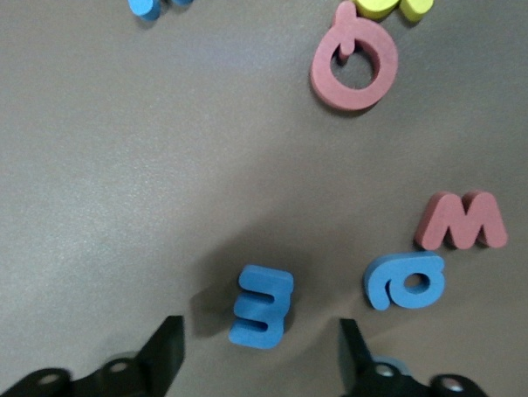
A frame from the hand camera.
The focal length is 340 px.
Q: The gripper needs to line up with the red foam letter @ (472, 217); what side-to-side move does that take?
Options: 8.9 centimetres right | 8.9 centimetres left
A: 8.9 centimetres right
Q: Estimate depth: the red foam letter @ (472, 217).
Options: 52.6 centimetres | 21.6 centimetres | 13.9 centimetres | 33.7 centimetres
A: 13.9 centimetres
